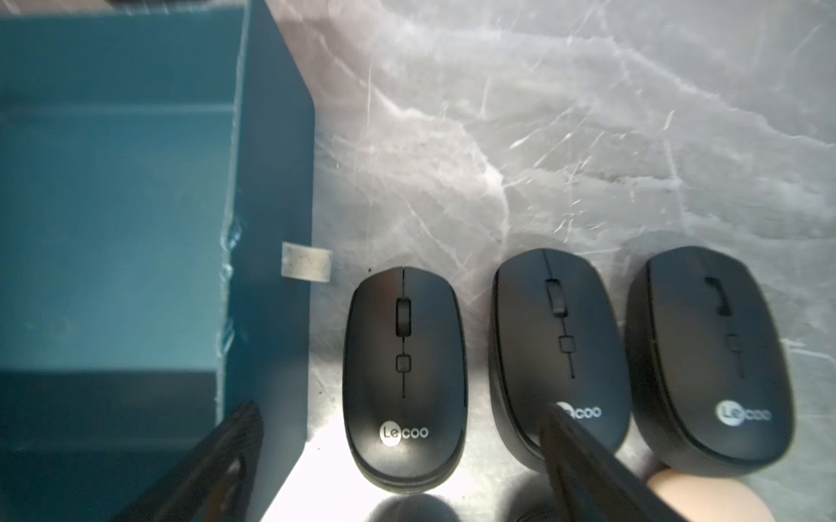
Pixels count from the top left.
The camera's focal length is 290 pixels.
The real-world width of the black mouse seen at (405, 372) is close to 56mm.
